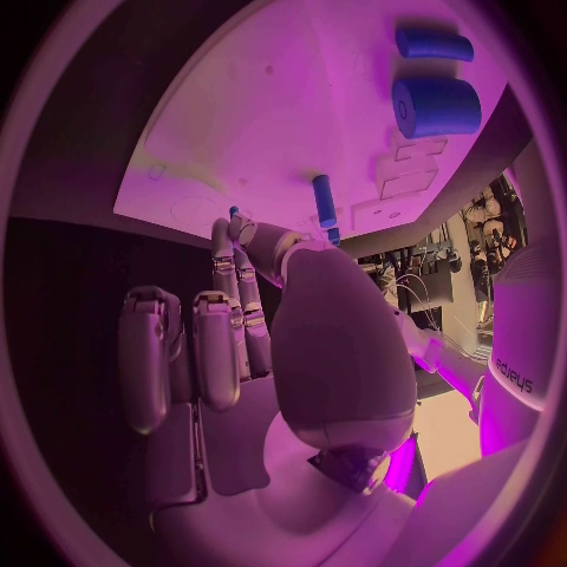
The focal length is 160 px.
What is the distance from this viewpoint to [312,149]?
114 mm

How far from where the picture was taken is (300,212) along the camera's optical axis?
8.58 inches

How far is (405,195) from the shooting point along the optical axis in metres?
0.174

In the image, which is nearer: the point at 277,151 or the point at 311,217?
the point at 277,151

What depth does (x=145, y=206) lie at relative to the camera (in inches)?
5.09

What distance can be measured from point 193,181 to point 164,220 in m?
0.082

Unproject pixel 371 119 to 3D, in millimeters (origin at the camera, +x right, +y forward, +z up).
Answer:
(70, 84, 99)

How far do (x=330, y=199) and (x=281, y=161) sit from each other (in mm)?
50

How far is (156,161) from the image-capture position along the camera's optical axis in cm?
8.9

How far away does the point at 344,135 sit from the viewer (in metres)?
0.100

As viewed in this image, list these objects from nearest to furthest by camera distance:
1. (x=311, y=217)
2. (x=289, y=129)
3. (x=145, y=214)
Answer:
1. (x=289, y=129)
2. (x=145, y=214)
3. (x=311, y=217)

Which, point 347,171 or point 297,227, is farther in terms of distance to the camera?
point 297,227

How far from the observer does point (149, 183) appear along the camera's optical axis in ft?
0.346

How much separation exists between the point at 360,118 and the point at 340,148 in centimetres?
3.0

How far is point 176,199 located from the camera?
0.139m

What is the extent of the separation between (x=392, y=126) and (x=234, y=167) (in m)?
0.137

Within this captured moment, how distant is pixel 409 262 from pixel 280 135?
0.900 metres

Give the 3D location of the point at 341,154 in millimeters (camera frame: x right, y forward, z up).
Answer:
(57, 119, 93)

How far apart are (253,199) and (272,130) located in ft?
0.269

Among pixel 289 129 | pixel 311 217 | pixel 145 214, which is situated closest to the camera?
pixel 289 129

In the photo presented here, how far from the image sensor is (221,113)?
7.4 cm

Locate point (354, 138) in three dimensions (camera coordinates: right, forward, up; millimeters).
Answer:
(63, 103, 96)

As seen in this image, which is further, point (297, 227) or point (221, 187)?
point (297, 227)
